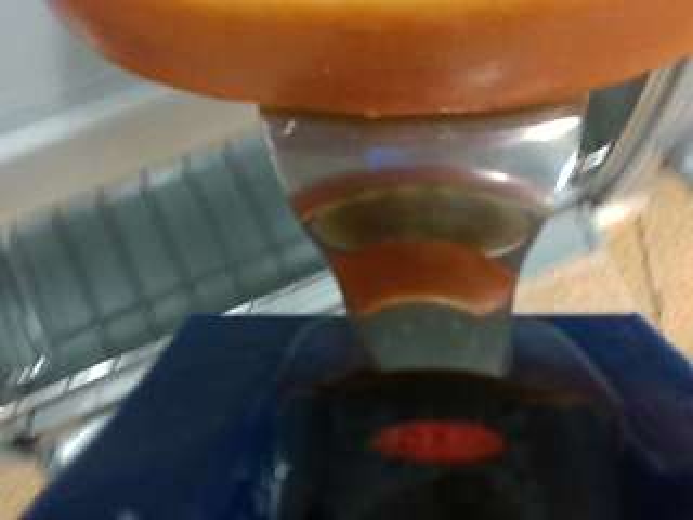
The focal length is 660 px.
the surface at (92, 310) depth:
10.0 in.
shallower of the surface at (42, 163) and the surface at (20, 421):
The surface at (42, 163).
the surface at (228, 139) distance from lens:
6.9 in.
spatial distance the surface at (265, 245) to the surface at (42, 163):
4.3 in.
the surface at (208, 206) ↔ the surface at (92, 310) distance:
2.3 in.
the surface at (208, 206) depth value:
10.3 in.
the surface at (265, 245) distance to camera:
10.2 in.
